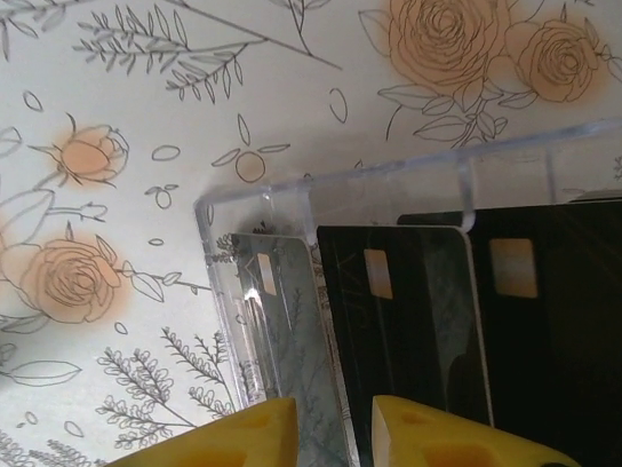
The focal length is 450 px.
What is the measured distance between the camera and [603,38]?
148mm

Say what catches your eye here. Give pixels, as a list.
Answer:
- clear plastic rack (339, 191)

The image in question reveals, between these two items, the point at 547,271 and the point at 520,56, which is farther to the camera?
the point at 520,56

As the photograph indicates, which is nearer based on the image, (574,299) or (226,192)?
(574,299)

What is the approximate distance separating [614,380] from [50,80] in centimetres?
15.6

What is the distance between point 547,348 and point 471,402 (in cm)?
1.7

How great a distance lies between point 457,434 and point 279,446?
0.029m

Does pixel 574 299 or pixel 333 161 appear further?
pixel 333 161

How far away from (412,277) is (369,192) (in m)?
0.062

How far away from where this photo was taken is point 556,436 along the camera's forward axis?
0.078m

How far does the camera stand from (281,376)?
0.437ft

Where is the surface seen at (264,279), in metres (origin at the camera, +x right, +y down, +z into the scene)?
(-0.013, 0.013, 0.129)

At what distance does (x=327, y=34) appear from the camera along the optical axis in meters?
0.139

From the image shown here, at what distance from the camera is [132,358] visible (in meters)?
0.144

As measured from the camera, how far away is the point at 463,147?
0.482 feet

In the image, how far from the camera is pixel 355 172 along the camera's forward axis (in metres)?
0.144

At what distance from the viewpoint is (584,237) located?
6.8 centimetres

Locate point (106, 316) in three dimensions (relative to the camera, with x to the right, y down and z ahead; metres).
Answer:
(-0.064, 0.026, 0.142)
